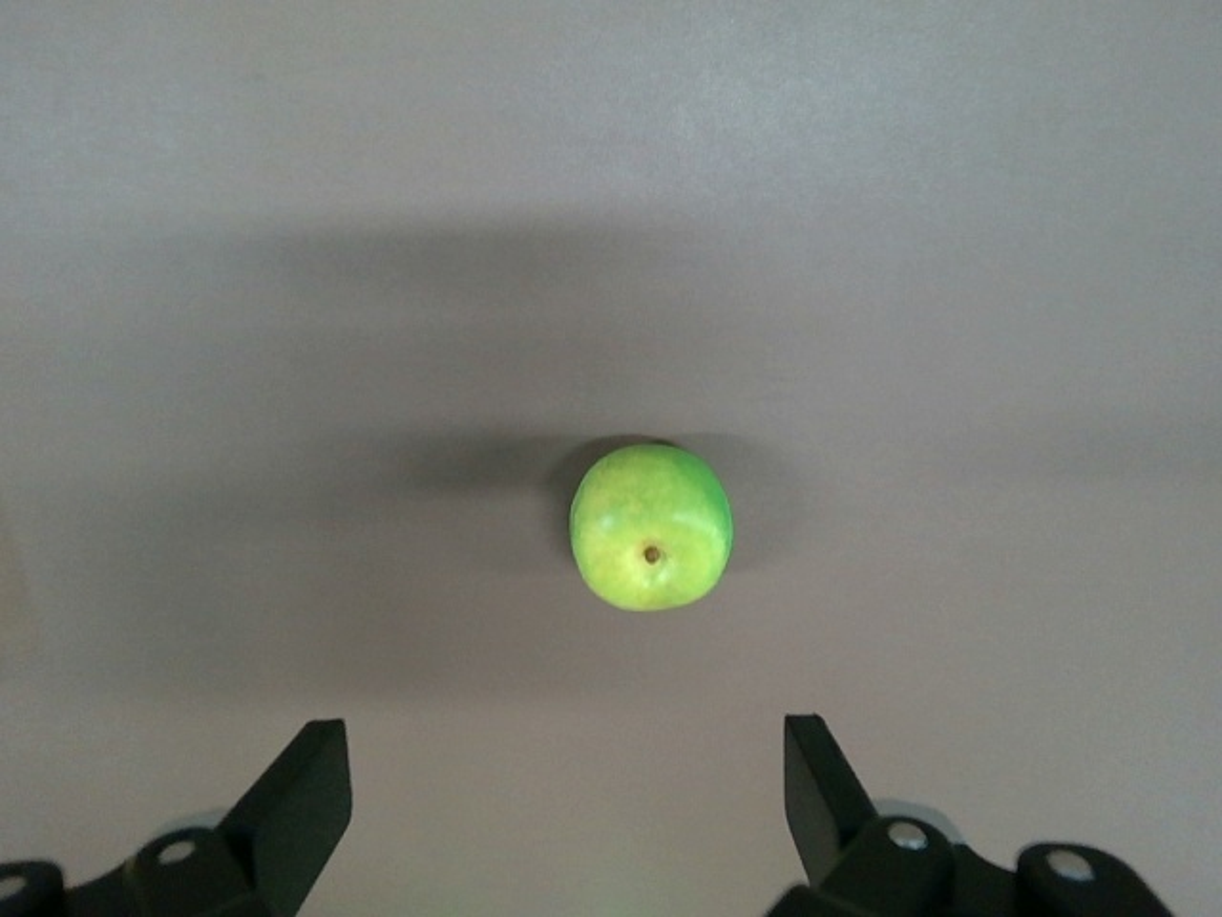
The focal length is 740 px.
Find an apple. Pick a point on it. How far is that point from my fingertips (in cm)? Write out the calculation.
Where the fingertips would meet: at (566, 730), depth ≈ 16.4 cm
Apple: at (652, 526), depth ≈ 34.5 cm
Forward = object depth - fingertip depth = 34.5 - 16.4 = 18.1 cm
Right of the fingertips ≈ 2.8 cm
Down from the fingertips ≈ -3.0 cm
Distance = √(forward² + right² + down²) = √(18.1² + 2.8² + (-3.0)²) = 18.6 cm
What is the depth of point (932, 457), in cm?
39.5
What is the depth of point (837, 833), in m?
0.113
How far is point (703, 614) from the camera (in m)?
0.436
